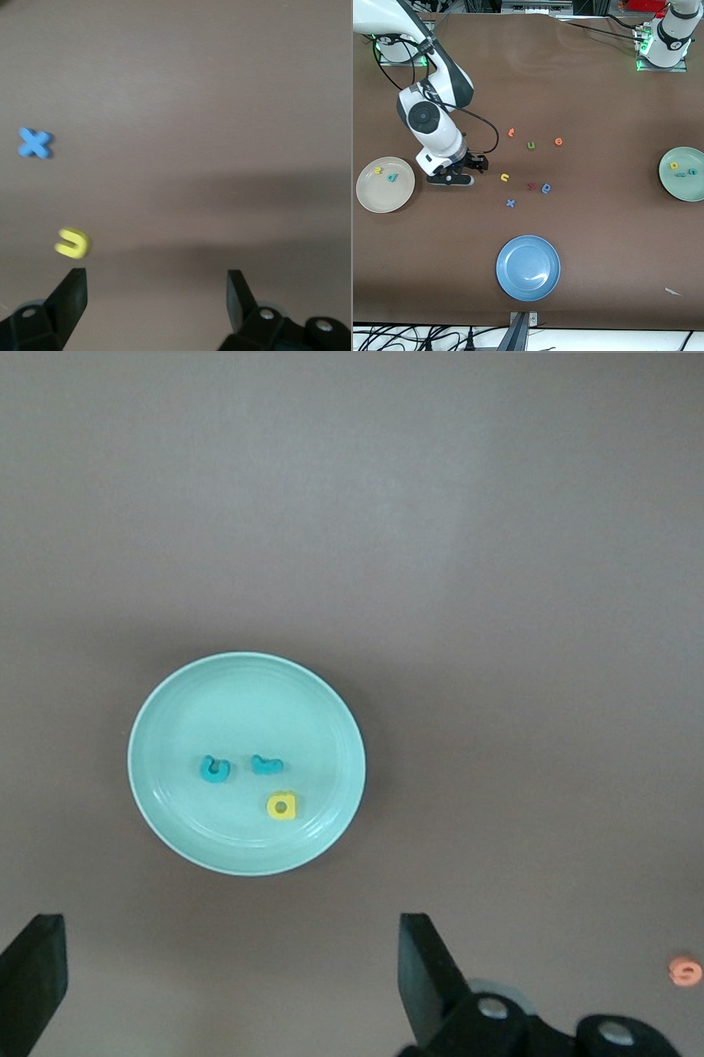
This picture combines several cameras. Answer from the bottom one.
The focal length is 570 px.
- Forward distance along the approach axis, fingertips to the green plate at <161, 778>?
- approximately 33.0 cm
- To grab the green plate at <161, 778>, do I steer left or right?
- left
